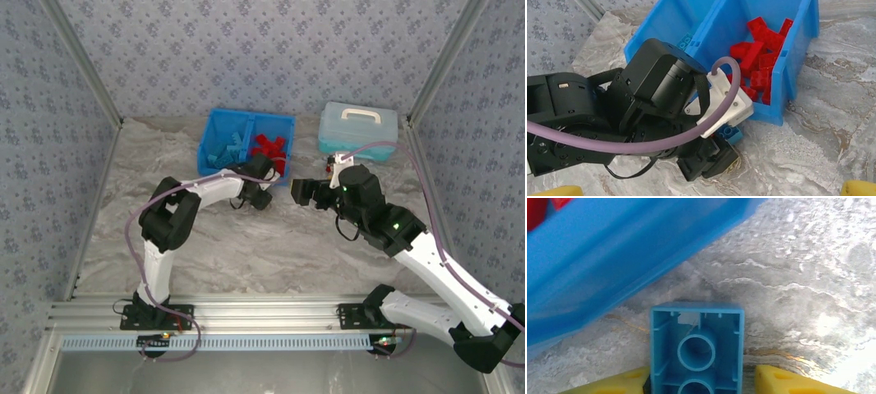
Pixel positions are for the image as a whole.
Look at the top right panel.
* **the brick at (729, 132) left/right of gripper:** right
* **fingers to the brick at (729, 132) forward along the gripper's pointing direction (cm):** 28
